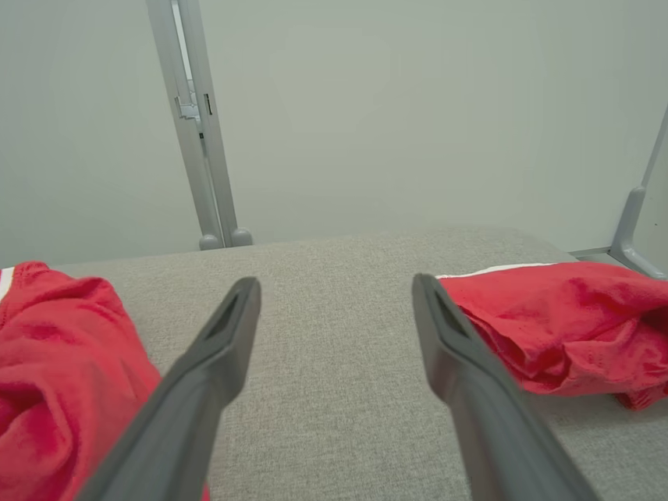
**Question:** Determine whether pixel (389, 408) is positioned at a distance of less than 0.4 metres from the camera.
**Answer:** yep

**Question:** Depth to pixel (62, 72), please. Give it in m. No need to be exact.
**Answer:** about 0.55 metres

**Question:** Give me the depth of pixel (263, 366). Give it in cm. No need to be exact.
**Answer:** about 27 centimetres

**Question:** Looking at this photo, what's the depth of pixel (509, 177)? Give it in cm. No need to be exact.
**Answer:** about 81 centimetres

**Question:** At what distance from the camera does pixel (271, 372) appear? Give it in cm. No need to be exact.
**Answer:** about 26 centimetres

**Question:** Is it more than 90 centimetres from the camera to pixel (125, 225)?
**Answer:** nope

